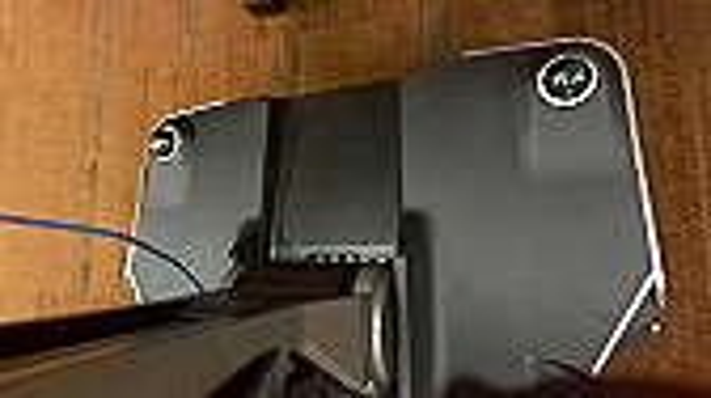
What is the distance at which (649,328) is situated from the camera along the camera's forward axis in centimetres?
36.0

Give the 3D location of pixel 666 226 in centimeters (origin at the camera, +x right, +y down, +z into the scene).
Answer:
(46.2, 4.1, 56.6)

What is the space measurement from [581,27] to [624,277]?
48.4 cm

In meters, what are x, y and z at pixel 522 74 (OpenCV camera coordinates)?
(0.182, -0.135, 0.414)

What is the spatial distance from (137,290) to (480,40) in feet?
2.32

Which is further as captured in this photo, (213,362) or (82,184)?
(82,184)

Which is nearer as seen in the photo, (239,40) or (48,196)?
(239,40)

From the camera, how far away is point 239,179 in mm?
525

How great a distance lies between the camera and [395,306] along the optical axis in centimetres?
37.1

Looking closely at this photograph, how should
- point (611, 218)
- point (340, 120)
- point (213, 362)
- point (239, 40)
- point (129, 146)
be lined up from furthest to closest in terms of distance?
1. point (129, 146)
2. point (239, 40)
3. point (340, 120)
4. point (611, 218)
5. point (213, 362)

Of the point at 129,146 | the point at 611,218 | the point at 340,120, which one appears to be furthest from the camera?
the point at 129,146

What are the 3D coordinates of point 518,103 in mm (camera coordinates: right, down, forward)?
(175, -102, 409)

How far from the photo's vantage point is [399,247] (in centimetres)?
40.4

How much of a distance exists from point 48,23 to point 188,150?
1062mm

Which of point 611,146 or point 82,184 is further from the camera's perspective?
point 82,184

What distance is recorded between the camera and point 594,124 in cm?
38.0

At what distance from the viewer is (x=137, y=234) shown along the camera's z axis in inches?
22.61

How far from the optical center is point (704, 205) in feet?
1.81

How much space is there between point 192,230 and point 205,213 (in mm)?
30

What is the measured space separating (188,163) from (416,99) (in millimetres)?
345

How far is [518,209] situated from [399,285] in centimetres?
14.5

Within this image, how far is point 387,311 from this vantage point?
34.7 cm

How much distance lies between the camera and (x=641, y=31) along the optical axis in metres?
0.60
